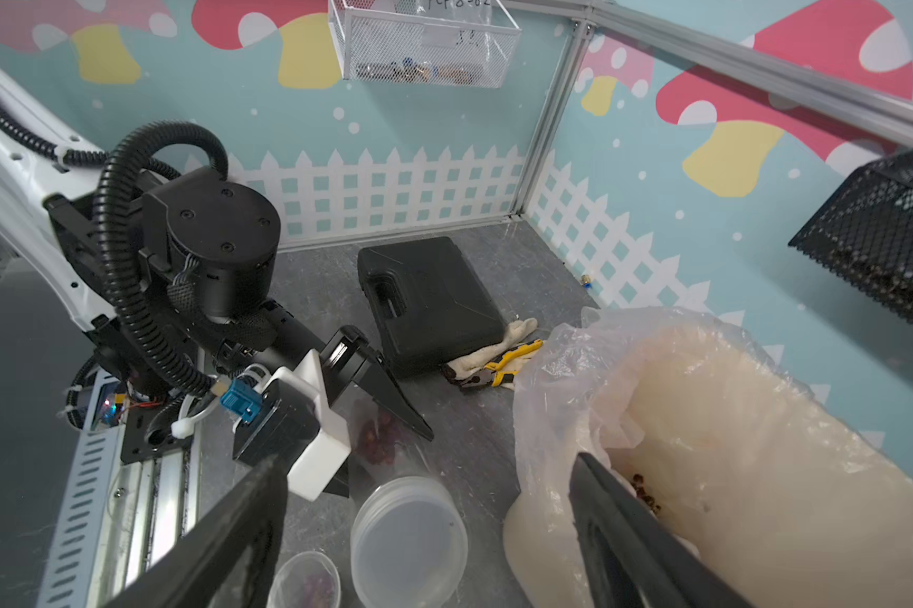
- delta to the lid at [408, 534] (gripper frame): 0.011 meters to the left / 0.084 meters down / 0.036 meters forward
